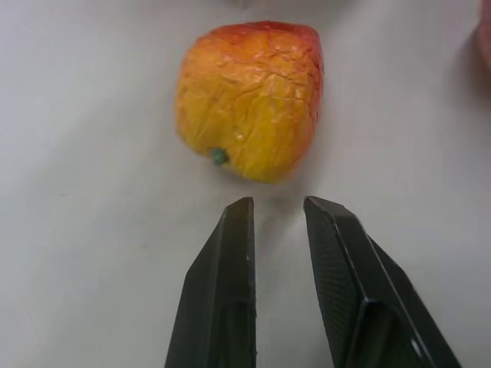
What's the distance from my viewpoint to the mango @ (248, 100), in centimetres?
9.3 cm.

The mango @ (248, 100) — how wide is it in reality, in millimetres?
49 mm.

